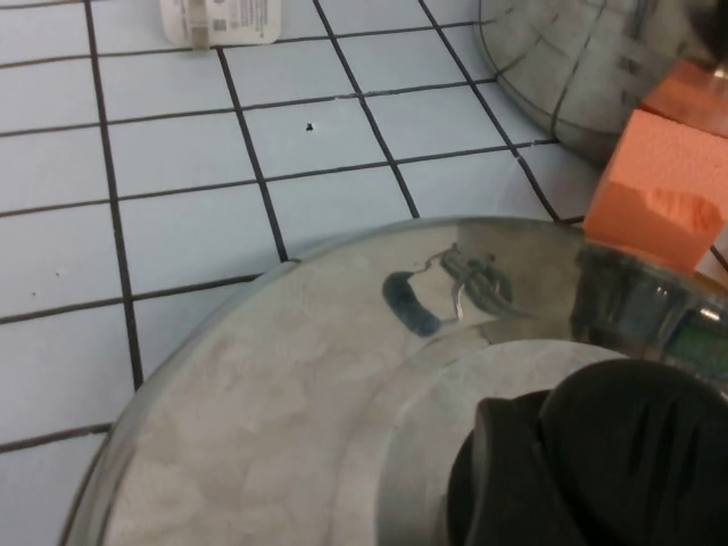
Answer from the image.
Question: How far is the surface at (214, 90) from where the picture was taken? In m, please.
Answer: About 0.264 m from the camera.

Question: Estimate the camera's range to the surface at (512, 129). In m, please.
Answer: Estimated at 0.269 m.

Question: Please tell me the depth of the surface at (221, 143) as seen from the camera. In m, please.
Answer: The depth is 0.245 m.

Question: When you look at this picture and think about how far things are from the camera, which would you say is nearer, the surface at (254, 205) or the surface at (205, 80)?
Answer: The surface at (254, 205) is nearer the lens.

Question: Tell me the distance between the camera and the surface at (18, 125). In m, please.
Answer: The surface at (18, 125) sits about 0.240 m away.

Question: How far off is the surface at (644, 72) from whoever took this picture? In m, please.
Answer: Close to 0.225 m.

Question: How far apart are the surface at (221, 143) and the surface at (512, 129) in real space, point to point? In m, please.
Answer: Close to 0.112 m.

